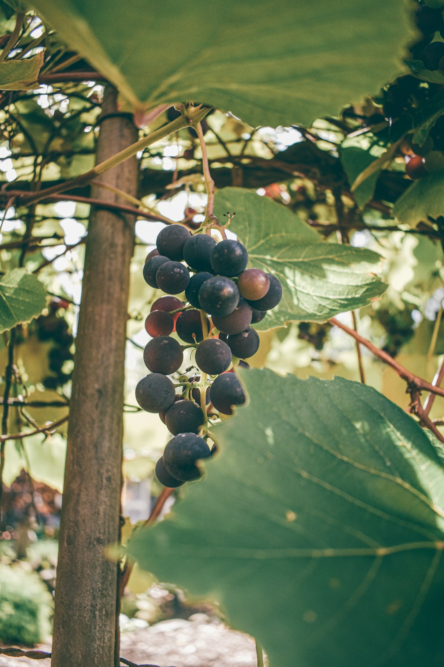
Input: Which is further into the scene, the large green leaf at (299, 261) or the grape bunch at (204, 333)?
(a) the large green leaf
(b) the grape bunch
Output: (a) the large green leaf
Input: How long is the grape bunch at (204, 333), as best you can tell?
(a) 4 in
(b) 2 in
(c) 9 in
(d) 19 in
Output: (a) 4 in
